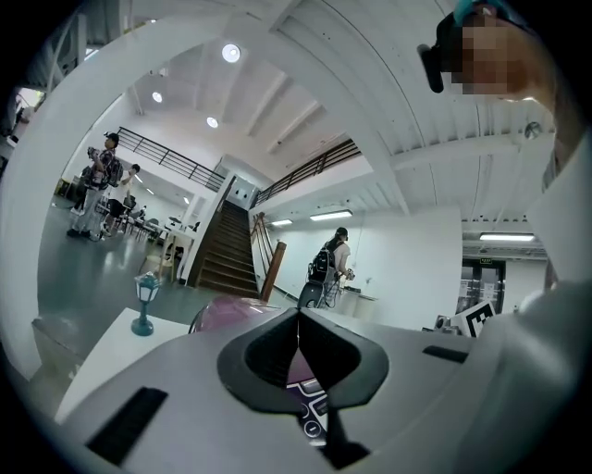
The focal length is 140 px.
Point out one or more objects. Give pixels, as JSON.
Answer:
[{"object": "cooker", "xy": [228, 310]}]

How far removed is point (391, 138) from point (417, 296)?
230.9 centimetres

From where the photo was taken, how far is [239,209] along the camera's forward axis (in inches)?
226.69

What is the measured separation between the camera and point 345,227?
333.6 cm

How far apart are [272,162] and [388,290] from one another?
7.62 metres

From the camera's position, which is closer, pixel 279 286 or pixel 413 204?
pixel 413 204

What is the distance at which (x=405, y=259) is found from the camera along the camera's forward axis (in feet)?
6.77

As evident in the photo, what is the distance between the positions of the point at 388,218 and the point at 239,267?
11.206 feet

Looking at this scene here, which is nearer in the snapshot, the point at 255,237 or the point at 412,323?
the point at 412,323

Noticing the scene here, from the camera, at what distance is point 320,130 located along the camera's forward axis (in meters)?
4.97

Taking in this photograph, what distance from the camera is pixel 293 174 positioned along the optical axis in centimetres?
415.3

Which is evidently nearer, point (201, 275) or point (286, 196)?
point (201, 275)

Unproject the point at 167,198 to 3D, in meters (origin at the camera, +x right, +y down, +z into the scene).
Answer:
(-6.152, -2.003, 5.202)

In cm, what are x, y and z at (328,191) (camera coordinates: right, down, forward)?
(62.1, -92.2, 251.5)

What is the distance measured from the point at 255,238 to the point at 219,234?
1283mm

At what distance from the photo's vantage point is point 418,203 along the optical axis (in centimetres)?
209.6

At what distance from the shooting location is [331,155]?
9.596 feet

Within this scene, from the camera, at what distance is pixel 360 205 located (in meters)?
2.92
